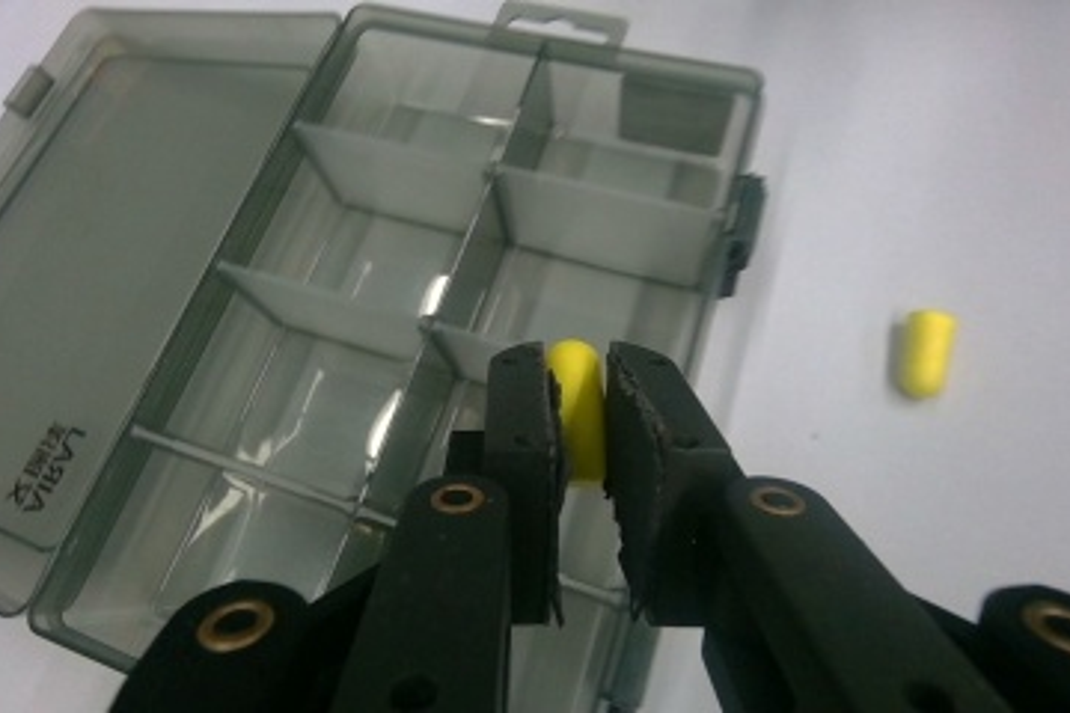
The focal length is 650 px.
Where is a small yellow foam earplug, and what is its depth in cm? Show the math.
Position in the image: (925, 349)
Edges: (916, 397), (932, 309)
Apparent size = √((932 - 916)² + (397 - 309)²) = 89 px
True size ≈ 2.5 cm
Depth = focal length × true size / apparent size = 650 × 2.5 / 89 = 18.3 cm
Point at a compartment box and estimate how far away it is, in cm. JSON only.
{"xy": [286, 206], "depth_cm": 19.4}
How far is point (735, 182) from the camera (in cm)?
16.8
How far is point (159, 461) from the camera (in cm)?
17.1
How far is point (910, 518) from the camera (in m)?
0.172
